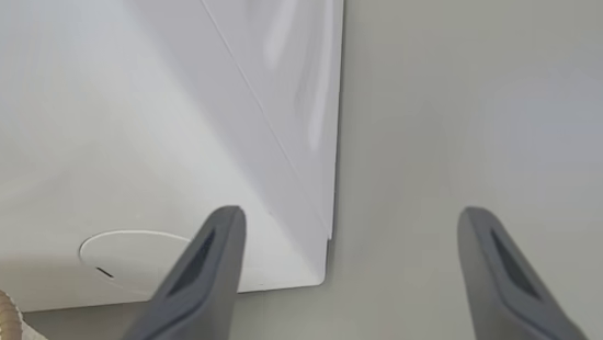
Looking at this photo, would you say pixel (421, 327) is nearer to the camera than pixel (115, 133)?
=> no
Looking at this photo, would you say pixel (587, 259) is nearer to the camera than pixel (47, 110)?
=> no
Looking at this photo, would you say pixel (337, 247) is nearer to the camera than pixel (180, 89)?
=> no
